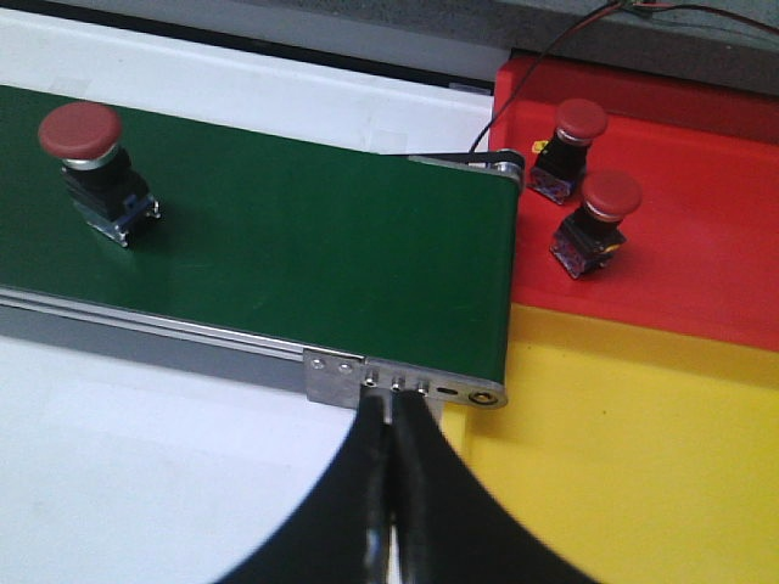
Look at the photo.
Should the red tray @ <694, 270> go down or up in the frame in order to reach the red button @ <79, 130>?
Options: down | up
up
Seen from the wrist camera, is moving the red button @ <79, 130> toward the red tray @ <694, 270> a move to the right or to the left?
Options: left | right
right
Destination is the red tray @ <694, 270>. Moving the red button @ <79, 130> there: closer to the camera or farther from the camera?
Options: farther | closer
farther
